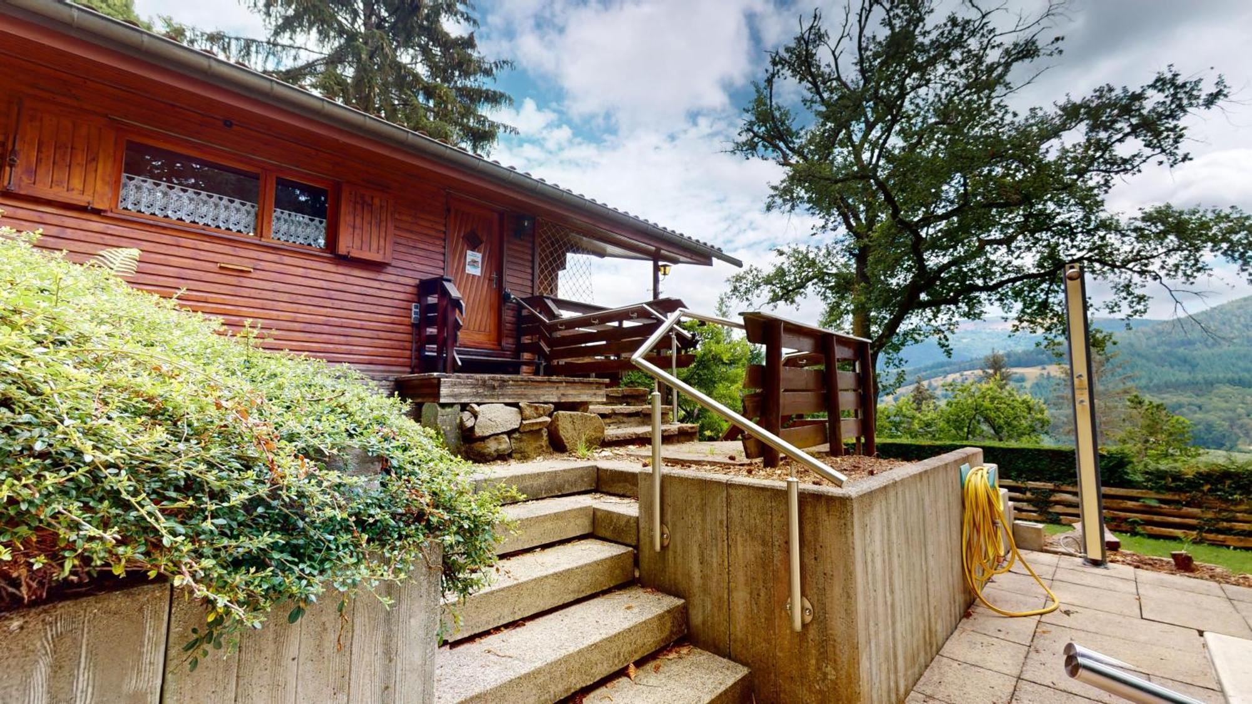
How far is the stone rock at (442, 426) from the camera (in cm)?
375.8
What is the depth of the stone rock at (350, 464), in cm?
133.3
